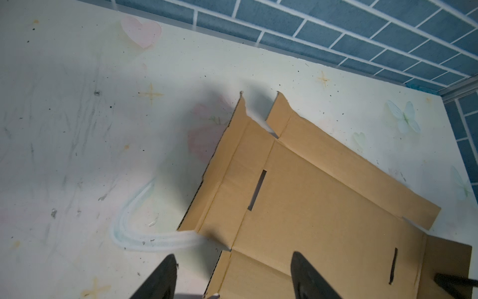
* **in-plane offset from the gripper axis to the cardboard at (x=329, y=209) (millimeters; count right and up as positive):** (162, -98)
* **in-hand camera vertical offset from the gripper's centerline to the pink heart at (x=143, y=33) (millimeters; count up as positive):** 137
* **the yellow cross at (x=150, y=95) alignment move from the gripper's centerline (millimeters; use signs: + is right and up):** (-110, 63)
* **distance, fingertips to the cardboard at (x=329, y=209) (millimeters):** 242
